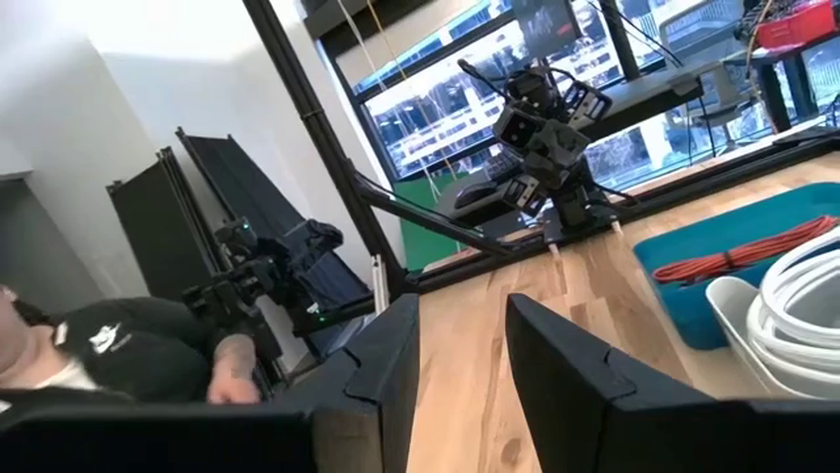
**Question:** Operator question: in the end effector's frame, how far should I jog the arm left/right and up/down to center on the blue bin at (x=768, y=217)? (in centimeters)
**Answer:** You'd move 32.5 centimeters to the right and 7.2 centimeters down.

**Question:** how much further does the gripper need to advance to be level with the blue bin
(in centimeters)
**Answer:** Around 30.2 centimeters to go.

